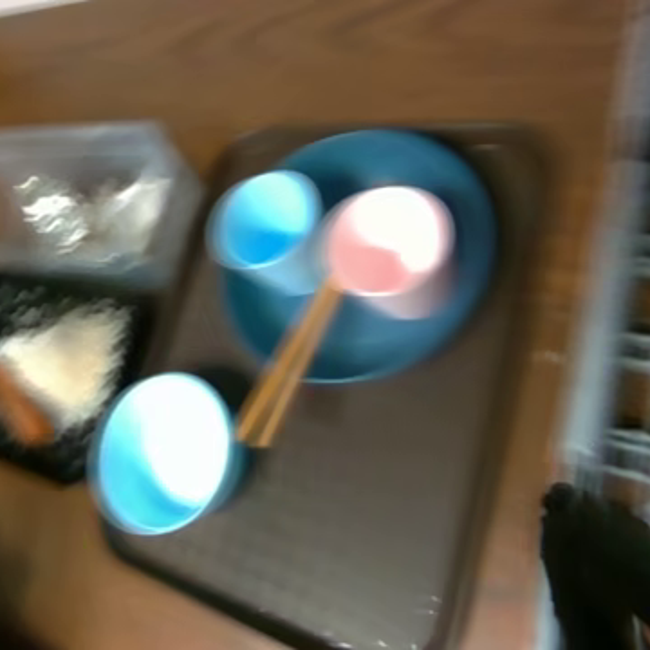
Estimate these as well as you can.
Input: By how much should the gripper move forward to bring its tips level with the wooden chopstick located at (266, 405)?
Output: 32.3 cm.
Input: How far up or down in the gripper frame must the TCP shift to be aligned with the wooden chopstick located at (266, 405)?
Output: Down by 18.1 cm.
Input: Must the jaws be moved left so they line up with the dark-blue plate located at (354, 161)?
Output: No.
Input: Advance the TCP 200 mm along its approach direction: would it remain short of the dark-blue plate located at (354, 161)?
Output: Yes.
